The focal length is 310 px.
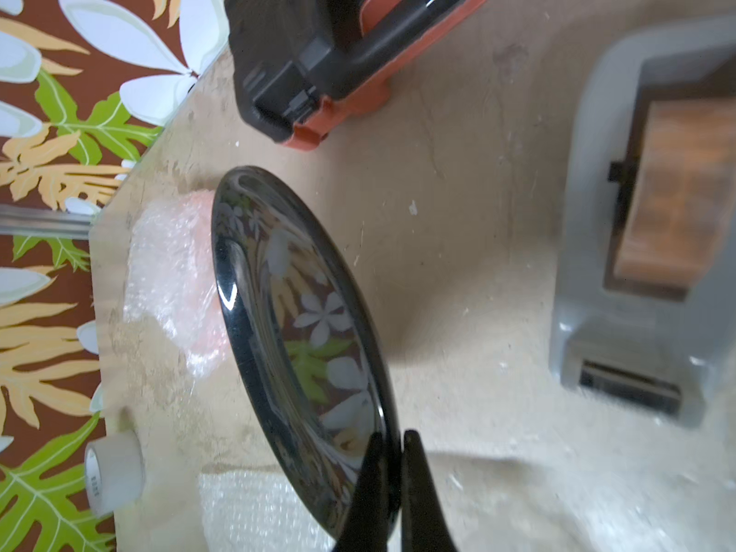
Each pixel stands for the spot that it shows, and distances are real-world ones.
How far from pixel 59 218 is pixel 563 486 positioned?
0.87 meters

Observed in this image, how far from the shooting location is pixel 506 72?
154 millimetres

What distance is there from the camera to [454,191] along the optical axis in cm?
17.2

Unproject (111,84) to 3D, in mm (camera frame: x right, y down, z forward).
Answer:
(-305, -213, 389)

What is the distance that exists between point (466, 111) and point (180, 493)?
501mm

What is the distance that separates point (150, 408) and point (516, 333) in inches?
19.97

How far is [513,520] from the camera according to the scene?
0.15m

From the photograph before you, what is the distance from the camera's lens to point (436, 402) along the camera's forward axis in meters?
0.18

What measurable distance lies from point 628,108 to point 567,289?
5.6cm

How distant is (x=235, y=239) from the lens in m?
0.15

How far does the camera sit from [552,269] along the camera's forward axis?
14.2cm

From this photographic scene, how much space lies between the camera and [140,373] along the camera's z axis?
480 mm

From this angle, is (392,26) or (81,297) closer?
(392,26)

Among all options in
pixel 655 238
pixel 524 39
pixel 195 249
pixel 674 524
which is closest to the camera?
pixel 655 238

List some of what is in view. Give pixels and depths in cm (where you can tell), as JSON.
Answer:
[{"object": "tape roll", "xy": [114, 471], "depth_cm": 45.8}, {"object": "black plate", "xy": [301, 334]}, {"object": "grey tape dispenser", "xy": [666, 228], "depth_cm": 7.7}]

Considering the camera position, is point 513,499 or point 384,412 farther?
point 513,499

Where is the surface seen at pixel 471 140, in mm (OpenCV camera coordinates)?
(57, -69, 166)

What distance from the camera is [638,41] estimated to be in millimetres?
85
